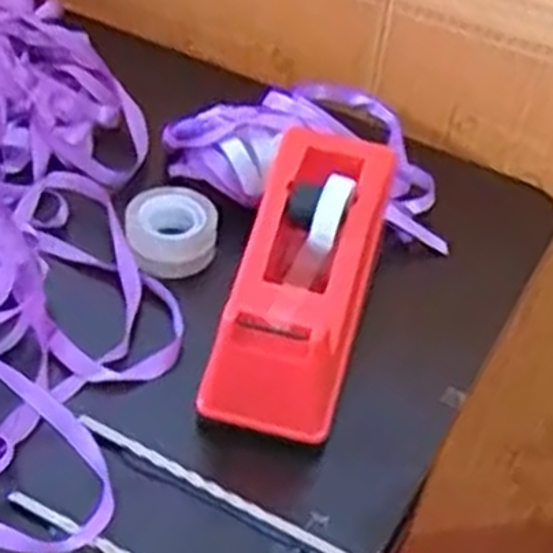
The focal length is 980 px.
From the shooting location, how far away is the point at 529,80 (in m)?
0.611

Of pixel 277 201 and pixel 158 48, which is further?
pixel 158 48

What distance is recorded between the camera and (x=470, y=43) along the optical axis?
0.615 metres

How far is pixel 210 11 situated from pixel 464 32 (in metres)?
0.184

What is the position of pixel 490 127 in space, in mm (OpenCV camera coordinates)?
(136, -93, 638)

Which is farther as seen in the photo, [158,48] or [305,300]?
[158,48]

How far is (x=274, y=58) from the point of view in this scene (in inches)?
26.86

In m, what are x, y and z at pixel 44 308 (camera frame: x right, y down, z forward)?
(-0.117, 0.017, 0.492)

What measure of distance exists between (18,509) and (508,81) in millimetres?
393

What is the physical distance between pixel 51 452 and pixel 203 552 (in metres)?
0.093

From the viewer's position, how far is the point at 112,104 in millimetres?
609

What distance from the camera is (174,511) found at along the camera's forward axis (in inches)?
16.40

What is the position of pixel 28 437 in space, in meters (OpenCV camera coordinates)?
(-0.113, 0.073, 0.436)

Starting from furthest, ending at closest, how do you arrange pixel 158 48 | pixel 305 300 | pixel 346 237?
pixel 158 48
pixel 346 237
pixel 305 300

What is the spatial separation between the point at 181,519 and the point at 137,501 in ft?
0.070

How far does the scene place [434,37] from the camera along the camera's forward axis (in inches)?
24.50

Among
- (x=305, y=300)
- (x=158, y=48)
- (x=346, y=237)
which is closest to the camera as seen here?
(x=305, y=300)

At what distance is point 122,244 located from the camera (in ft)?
1.688

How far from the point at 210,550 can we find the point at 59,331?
0.141 meters

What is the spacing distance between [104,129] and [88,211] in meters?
0.054

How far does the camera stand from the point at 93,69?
64.8 centimetres

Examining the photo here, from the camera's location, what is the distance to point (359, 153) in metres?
0.499
